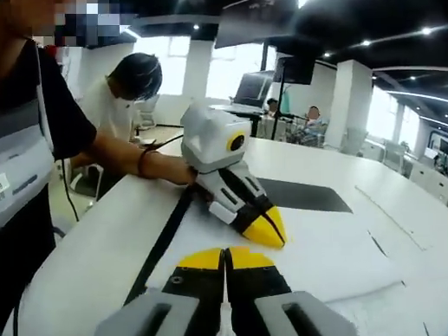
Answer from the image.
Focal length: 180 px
Input: Between the point at (107, 244) and the black mat located at (299, 195), what's the distance (m)?
Output: 0.34
Input: What's the length of the vector from the blank white page located at (325, 256) to the point at (309, 72) (m)?
Output: 1.98
Input: How far into the scene is the black mat located at (299, 195), counting from the camera (m)?
Output: 0.34
Input: how far away is the blank white page located at (325, 256) from the camera in this shot
In m, please.
Output: 0.19
Input: What's the camera depth reading for the point at (376, 116) (m)?
Output: 3.59
Input: Report the depth value at the point at (235, 79). In m, please.
Output: 4.24
Input: How far is the point at (176, 100) from me, looking through this camera (m)?
Output: 4.38
Input: For this image, determine the depth of the point at (309, 72). In m, please.
Output: 1.61
